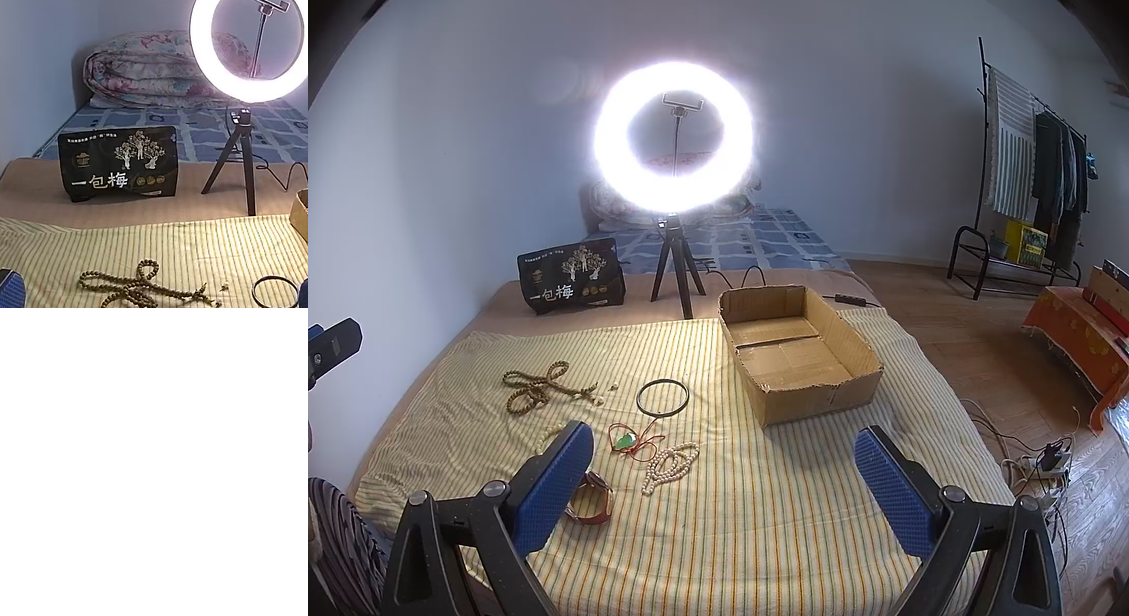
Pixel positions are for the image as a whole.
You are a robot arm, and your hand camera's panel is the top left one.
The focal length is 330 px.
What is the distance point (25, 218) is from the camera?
585mm

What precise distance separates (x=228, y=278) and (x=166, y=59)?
1.027 meters

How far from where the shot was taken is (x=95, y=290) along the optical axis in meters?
0.423

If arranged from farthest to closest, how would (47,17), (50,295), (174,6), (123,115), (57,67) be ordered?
(174,6) > (123,115) > (57,67) > (47,17) > (50,295)

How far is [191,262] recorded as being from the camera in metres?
0.482

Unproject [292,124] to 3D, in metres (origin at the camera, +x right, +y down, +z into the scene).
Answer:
(0.551, -0.123, 1.241)

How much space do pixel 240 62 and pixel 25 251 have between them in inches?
43.17

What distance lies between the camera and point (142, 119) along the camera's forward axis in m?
1.217

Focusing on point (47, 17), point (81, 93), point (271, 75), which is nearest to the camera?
point (271, 75)

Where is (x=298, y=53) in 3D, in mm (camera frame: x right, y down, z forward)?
(263, -189, 550)

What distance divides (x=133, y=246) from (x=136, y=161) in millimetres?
182

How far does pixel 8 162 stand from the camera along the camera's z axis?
777 mm

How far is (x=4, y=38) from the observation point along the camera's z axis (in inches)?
27.81

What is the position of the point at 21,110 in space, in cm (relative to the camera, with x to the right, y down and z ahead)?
(-35.6, -12.2, 84.0)

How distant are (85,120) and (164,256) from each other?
33.77 inches

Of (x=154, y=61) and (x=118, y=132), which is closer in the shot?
(x=118, y=132)

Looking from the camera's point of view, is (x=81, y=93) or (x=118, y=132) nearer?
(x=118, y=132)

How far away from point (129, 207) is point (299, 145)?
26.06 inches

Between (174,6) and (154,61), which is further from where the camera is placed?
(174,6)

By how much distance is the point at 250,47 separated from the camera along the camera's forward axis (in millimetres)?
1755

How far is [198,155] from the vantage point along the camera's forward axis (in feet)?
3.024

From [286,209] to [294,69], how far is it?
275 millimetres

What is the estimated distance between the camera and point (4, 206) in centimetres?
62.2
